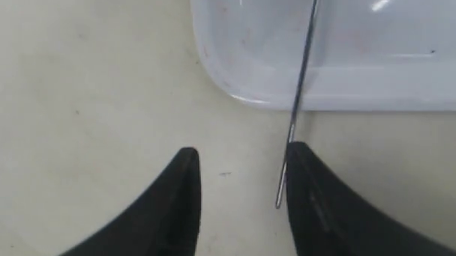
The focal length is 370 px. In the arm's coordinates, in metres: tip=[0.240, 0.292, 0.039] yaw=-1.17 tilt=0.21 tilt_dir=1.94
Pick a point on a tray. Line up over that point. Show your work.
Tray: pixel (395, 47)
Spot straight below the gripper: (262, 116)
Gap right in the picture ≈ 0.049 m
Gap up in the picture ≈ 0.036 m
Picture right, in the arm's axes = (cos(yaw), sin(yaw)) = (cos(-1.17), sin(-1.17)) = (0.390, -0.921)
Picture up, in the arm's axes = (-sin(yaw), cos(yaw)) = (0.921, 0.390)
Move = gap right * picture right + gap up * picture up = 0.049 * (0.390, -0.921) + 0.036 * (0.921, 0.390) = (0.052, -0.031) m
Target = tip + move = (0.240, 0.292) + (0.052, -0.031) = (0.292, 0.261) m
Length of the move = sqrt(0.052^2 + (-0.031)^2) = 0.061 m
Lined up already (within 0.02 m)? 0.061 >= 0.02, so no
